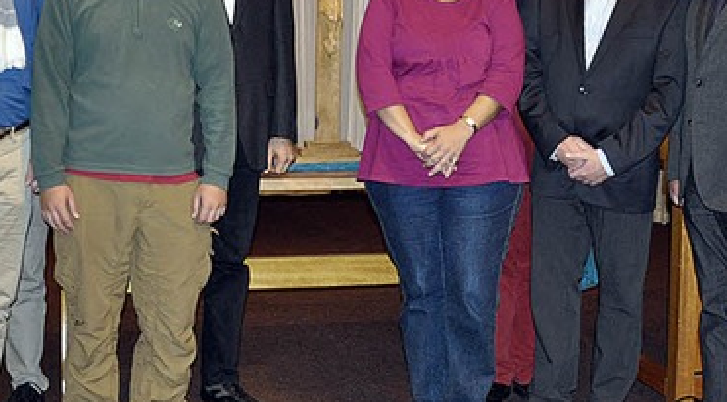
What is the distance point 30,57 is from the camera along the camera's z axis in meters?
3.02

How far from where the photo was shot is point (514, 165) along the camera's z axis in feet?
10.4

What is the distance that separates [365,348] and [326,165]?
0.69 meters

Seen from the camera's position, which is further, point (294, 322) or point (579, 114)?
point (294, 322)

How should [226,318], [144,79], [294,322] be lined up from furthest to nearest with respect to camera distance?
[294,322], [226,318], [144,79]

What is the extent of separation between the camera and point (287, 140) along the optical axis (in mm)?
3539

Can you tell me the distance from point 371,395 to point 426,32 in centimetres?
134

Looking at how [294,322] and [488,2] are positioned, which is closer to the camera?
[488,2]

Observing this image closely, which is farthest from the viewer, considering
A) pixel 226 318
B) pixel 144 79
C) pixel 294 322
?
pixel 294 322

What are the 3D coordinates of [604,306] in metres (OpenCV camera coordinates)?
(0.64, 0.28, 3.33)

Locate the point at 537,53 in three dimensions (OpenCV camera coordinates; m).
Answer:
(0.46, -0.39, 3.32)

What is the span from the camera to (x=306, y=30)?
6177 millimetres

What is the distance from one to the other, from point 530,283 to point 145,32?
130cm

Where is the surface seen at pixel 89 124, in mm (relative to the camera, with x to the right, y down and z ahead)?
(-652, -181, 2957)

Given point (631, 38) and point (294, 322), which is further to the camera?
point (294, 322)

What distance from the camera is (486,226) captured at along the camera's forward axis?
317 cm

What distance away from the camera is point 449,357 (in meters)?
3.31

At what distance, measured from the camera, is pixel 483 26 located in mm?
3119

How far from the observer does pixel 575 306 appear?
11.1ft

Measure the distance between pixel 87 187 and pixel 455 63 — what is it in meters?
0.95

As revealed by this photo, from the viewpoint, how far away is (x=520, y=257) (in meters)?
3.69

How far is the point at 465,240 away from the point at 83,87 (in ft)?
3.33

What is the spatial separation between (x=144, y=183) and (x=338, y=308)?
2.38 metres
